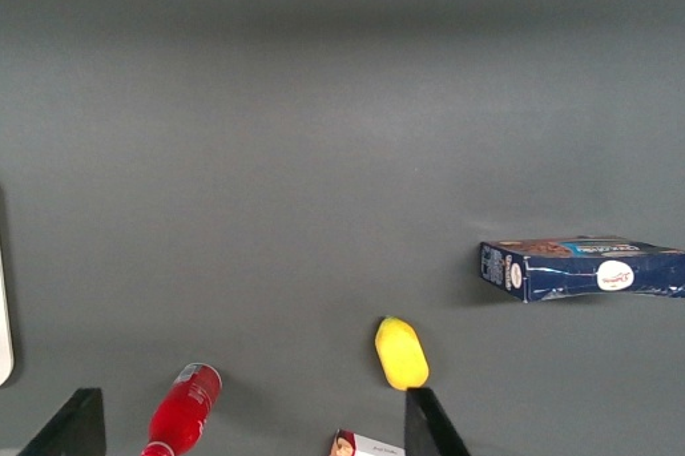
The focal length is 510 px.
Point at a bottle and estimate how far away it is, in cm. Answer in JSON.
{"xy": [177, 422], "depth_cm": 48.9}
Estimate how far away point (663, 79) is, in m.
0.57
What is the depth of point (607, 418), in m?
0.60
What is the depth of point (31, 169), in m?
0.60
